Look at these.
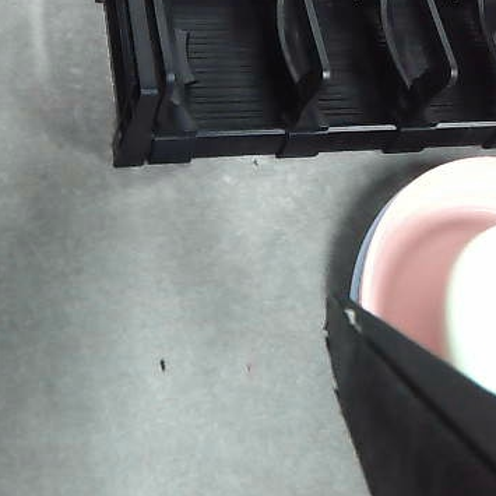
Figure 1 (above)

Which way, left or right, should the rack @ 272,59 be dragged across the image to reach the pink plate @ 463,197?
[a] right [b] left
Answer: a
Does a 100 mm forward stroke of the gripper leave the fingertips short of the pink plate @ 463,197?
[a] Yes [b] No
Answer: a
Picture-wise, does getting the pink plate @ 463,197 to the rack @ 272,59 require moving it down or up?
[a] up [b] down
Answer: a
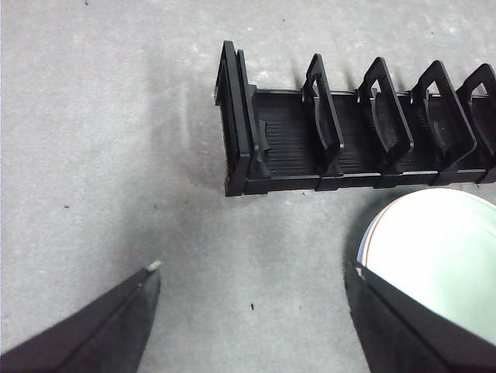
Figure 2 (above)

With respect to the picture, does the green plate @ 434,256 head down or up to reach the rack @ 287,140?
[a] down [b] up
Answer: b
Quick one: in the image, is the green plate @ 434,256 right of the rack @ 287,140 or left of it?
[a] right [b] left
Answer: a
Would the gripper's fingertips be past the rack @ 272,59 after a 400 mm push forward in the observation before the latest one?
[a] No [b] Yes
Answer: b
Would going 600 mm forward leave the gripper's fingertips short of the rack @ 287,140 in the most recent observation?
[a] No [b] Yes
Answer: a
